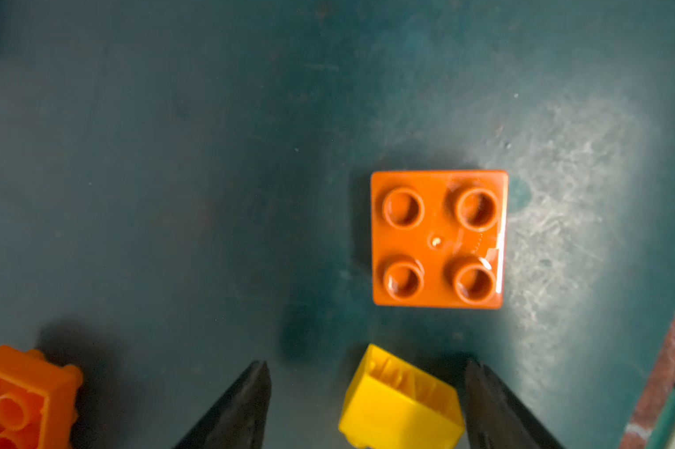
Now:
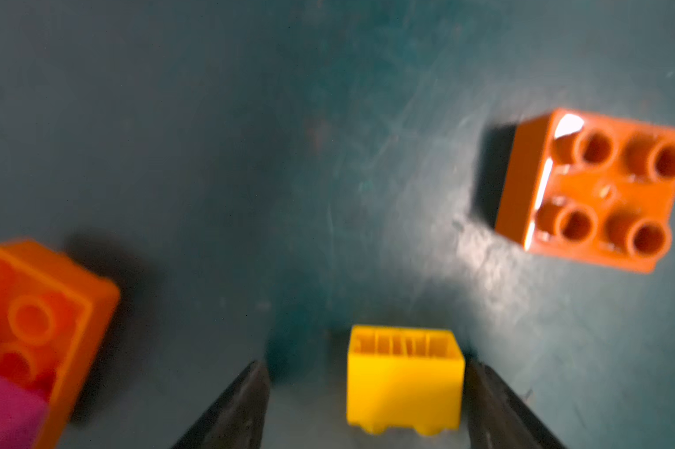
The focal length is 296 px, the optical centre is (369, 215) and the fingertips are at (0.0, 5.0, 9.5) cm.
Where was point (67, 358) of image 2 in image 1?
[40, 440]
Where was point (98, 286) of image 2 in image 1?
[58, 375]
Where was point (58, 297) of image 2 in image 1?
[25, 392]
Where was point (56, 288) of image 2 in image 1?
[20, 386]
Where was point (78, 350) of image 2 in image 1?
[47, 433]
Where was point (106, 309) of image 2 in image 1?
[69, 392]
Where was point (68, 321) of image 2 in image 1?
[36, 410]
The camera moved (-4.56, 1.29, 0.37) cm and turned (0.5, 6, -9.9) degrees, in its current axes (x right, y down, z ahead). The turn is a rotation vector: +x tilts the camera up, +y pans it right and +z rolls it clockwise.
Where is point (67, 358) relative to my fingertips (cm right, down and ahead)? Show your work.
Match in image 1: (40, 440)
Lens distortion: small
With the camera's turn undone = (40, 440) rotated by (-0.5, -6, 9.9) degrees = (-83, 405)
Disparity in x = -83 - 67 = -150 px
Pixels from centre = -83 - 369 = -452 px
Depth = (focal length * move right - pixels from centre * move ahead) / disparity = (296 * (-4.56) - (-452) * 0.37) / (-150) = (-1349.76 - (-167.24)) / (-150) = -1182.52 / (-150) = 7.9 cm
Right of the camera ~ -8.1 cm
Down from the camera ~ 3.6 cm
From the fingertips = (right, down, depth) - fingertips = (-8.1, 3.6, 7.9) - (0.0, 5.0, 9.5) = (-8.1, -1.4, -1.6) cm
Between the fingers? no
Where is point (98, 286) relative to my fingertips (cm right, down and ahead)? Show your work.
Match in image 1: (58, 375)
Lens distortion: small
With the camera's turn undone = (58, 375) rotated by (-0.5, -6, 9.9) degrees = (-45, 334)
Disparity in x = -45 - 98 = -143 px
Pixels from centre = -45 - 369 = -414 px
Depth = (focal length * move right - pixels from centre * move ahead) / disparity = (296 * (-4.56) - (-414) * 0.37) / (-143) = (-1349.76 - (-153.18)) / (-143) = -1196.58 / (-143) = 8.4 cm
Right of the camera = (x - centre x) * depth / focal length = (98 - 369) * 8.4 / 296 = -7.7 cm
Down from the camera = (y - centre y) * depth / focal length = (286 - 215) * 8.4 / 296 = 2.0 cm
From the fingertips = (right, down, depth) - fingertips = (-7.7, 2.0, 8.4) - (0.0, 5.0, 9.5) = (-7.7, -3.0, -1.1) cm
Between the fingers? no
